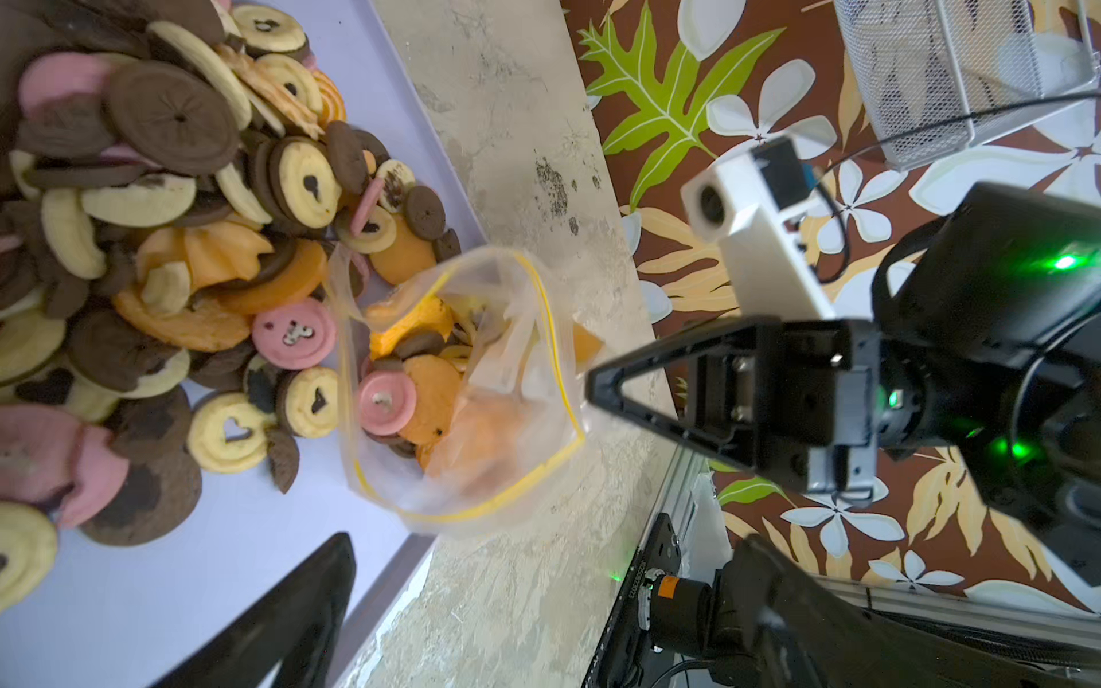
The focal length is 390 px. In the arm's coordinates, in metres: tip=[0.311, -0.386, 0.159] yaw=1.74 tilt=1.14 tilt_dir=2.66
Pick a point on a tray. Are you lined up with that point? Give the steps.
Tray: pixel (124, 610)
Going straight down, the gripper lands at: (304, 525)
Offset right in the image ~ -0.052 m
Offset up in the image ~ -0.021 m
Image right, in the arm's axes = (cos(yaw), sin(yaw)) = (cos(1.74), sin(1.74)) = (-0.168, 0.986)
Image up, in the arm's axes = (-sin(yaw), cos(yaw)) = (-0.986, -0.168)
Move = offset right * image right + offset up * image up = -0.052 * (-0.168, 0.986) + (-0.021) * (-0.986, -0.168) = (0.029, -0.048) m
Goal = tip + move = (0.311, -0.386) + (0.029, -0.048) = (0.340, -0.434) m
Distance to move = sqrt(0.029**2 + (-0.048)**2) = 0.056 m
Lined up (within 0.02 m)? 0.056 >= 0.02, so no
